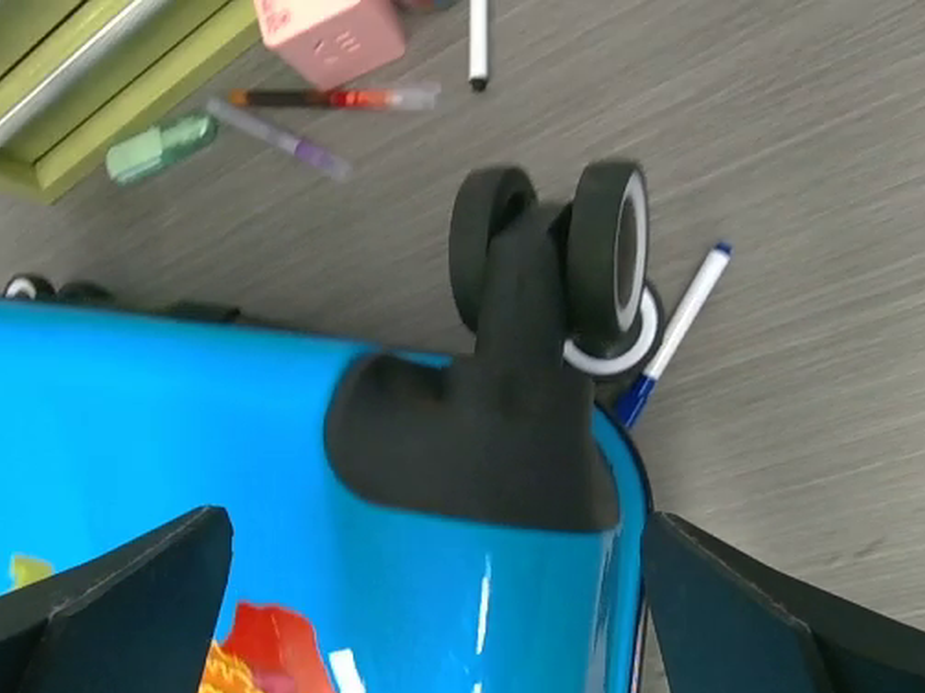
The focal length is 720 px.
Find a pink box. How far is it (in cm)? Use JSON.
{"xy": [333, 41], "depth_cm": 37.9}
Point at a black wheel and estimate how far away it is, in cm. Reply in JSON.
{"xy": [611, 210], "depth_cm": 19.7}
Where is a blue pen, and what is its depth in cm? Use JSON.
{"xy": [718, 256], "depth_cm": 34.4}
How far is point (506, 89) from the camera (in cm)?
38.5
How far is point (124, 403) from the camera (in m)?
0.22
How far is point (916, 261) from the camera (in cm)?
31.7
